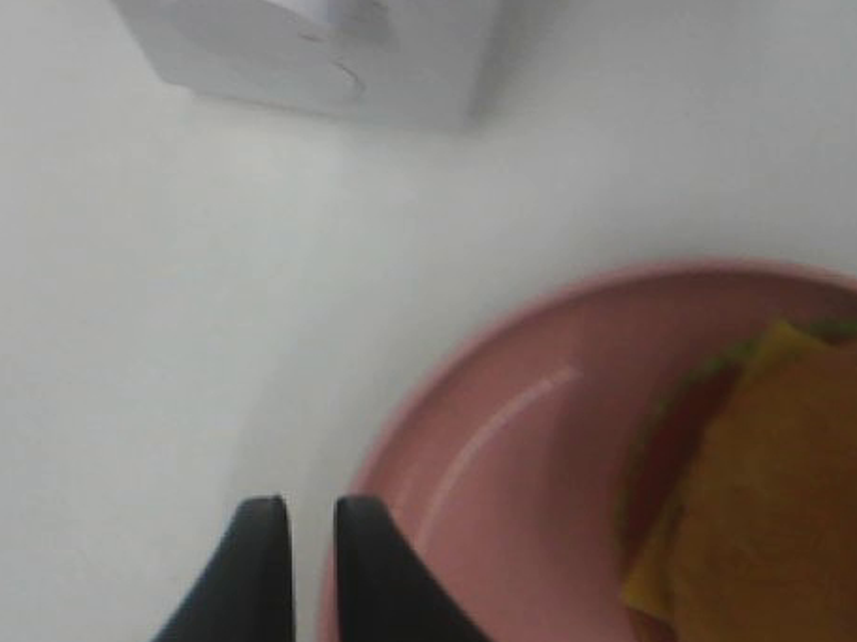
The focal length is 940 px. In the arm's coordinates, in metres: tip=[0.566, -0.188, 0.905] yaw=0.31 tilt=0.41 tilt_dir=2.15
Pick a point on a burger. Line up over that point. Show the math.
Burger: at (790, 561)
Where the gripper would land: (349, 440)
Error right in the picture ≈ 0.092 m
Error up in the picture ≈ -0.015 m
Picture right, in the arm's axes = (cos(yaw), sin(yaw)) = (cos(0.31), sin(0.31)) = (0.952, 0.305)
Picture up, in the arm's axes = (-sin(yaw), cos(yaw)) = (-0.305, 0.952)
Move = error right × picture right + error up × picture up = 0.092 × (0.952, 0.305) + (-0.015) × (-0.305, 0.952) = (0.092, 0.014) m
Target = tip + move = (0.566, -0.188) + (0.092, 0.014) = (0.658, -0.174) m
Distance to move = √(0.092² + 0.014²) = 0.093 m
Lined up to begin with (within 0.02 m)? 0.093 ≥ 0.02, so no
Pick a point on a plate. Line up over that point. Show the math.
Plate: at (486, 467)
Where the gripper would land: (349, 440)
Error right in the picture ≈ 0.041 m
Error up in the picture ≈ -0.007 m
Picture right, in the arm's axes = (cos(yaw), sin(yaw)) = (cos(0.31), sin(0.31)) = (0.952, 0.305)
Picture up, in the arm's axes = (-sin(yaw), cos(yaw)) = (-0.305, 0.952)
Move = error right × picture right + error up × picture up = 0.041 × (0.952, 0.305) + (-0.007) × (-0.305, 0.952) = (0.041, 0.006) m
Target = tip + move = (0.566, -0.188) + (0.041, 0.006) = (0.607, -0.182) m
Distance to move = √(0.041² + 0.006²) = 0.041 m
Lined up to begin with (within 0.02 m)? 0.041 ≥ 0.02, so no
